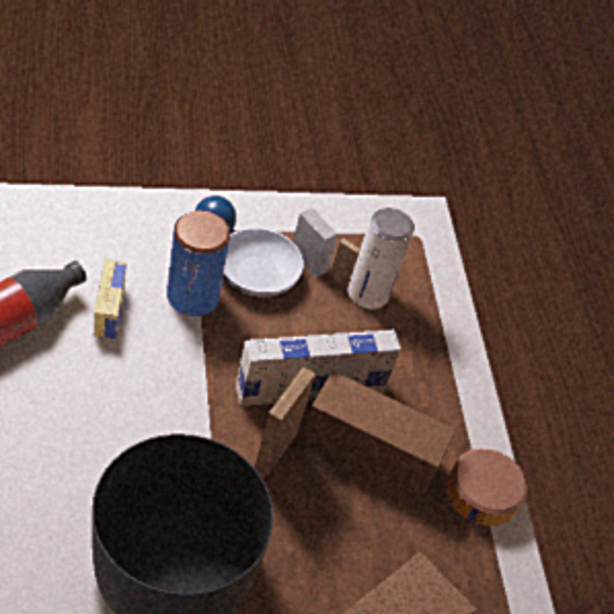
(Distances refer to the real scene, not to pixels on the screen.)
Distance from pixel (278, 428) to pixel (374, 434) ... 12.0 centimeters
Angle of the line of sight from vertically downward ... 41 deg
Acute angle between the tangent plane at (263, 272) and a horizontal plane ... 1 deg
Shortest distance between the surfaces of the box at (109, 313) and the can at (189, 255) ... 5.0 centimeters
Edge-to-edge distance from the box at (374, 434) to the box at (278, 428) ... 0.7 centimeters
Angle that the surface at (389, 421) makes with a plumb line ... 90 deg
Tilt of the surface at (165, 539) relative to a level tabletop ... 0 deg
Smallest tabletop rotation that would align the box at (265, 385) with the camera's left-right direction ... 13 deg
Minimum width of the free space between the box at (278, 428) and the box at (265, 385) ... 3.5 centimeters
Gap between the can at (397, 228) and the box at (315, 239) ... 3.4 centimeters
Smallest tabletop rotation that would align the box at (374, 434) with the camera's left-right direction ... 25 deg
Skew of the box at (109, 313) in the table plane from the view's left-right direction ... 88 deg
